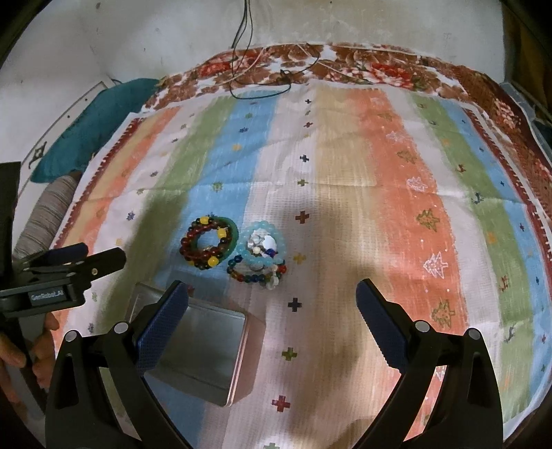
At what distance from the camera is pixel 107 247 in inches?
12.43

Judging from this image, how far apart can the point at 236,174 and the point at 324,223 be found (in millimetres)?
170

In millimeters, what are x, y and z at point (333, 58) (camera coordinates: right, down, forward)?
(205, -589, 555)

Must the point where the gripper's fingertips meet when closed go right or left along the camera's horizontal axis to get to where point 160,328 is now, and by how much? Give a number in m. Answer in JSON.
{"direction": "left", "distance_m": 0.051}

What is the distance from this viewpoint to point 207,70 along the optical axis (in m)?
0.682

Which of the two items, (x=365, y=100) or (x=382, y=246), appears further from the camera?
(x=365, y=100)

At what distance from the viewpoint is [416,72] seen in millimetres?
467

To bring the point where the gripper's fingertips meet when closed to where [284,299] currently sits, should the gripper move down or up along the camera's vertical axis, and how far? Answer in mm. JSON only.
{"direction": "down", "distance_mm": 47}

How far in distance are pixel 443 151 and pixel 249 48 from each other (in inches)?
31.95

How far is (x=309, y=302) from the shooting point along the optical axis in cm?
22.2

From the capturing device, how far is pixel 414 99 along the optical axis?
0.425 meters

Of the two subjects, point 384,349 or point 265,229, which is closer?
point 384,349

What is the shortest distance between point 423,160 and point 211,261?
1.293 ft

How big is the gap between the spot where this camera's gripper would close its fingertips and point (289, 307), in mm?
110

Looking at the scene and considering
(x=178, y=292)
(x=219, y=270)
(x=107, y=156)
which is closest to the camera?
(x=178, y=292)

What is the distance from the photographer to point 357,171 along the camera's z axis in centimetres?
31.0

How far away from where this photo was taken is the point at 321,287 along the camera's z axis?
229 millimetres

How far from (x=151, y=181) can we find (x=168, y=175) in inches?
1.84

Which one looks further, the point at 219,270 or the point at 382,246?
the point at 219,270

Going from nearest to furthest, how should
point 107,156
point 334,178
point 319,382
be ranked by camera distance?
point 319,382
point 334,178
point 107,156

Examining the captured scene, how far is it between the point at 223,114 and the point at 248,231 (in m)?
0.370

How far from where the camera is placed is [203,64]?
699 mm

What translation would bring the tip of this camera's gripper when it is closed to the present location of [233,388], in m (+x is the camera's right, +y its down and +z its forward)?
(-0.036, 0.097, 0.007)

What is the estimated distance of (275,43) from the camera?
62.1 cm

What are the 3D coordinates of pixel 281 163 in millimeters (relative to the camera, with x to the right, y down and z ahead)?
(10, -102, 342)

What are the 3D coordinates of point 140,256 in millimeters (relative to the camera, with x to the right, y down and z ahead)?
(-218, 49, 293)

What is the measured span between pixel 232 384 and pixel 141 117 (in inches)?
35.56
